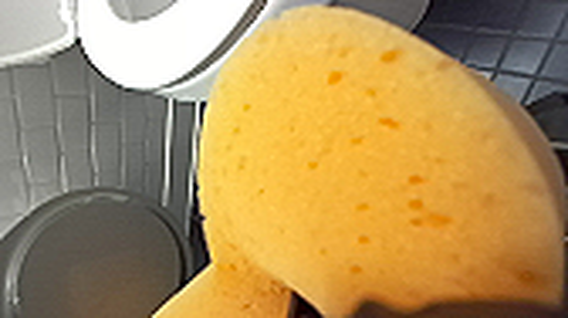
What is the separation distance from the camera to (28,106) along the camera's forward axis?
69.8cm

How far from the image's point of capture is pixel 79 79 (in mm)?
753

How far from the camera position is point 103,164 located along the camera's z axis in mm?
885

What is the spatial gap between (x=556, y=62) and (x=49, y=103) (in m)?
1.010

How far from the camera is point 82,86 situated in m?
0.764

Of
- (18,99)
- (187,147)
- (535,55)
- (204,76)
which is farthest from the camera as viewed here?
(187,147)

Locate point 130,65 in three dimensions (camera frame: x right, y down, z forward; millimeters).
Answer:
(-178, -117, 359)

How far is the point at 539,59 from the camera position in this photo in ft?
1.410

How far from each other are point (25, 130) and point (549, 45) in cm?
104.8

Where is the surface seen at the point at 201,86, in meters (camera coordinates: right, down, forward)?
(-0.083, -0.083, 0.326)

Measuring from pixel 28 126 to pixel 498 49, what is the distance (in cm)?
98.9

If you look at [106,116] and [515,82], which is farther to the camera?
[106,116]

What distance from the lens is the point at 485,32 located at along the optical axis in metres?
0.464

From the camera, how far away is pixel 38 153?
753 millimetres

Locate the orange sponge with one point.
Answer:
[363,170]

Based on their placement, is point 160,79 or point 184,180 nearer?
point 160,79

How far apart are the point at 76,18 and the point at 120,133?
0.467 meters

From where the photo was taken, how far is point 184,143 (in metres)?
1.042
